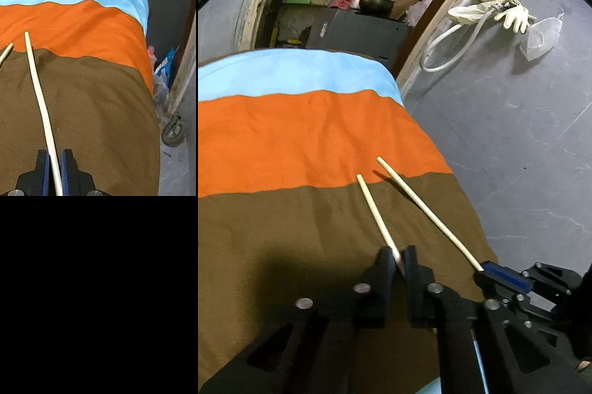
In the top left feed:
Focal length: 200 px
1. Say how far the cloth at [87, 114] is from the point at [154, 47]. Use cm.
121.7
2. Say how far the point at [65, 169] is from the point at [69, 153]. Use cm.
1.4
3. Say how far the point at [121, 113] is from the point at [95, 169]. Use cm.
5.3
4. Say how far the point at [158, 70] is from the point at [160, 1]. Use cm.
41.6
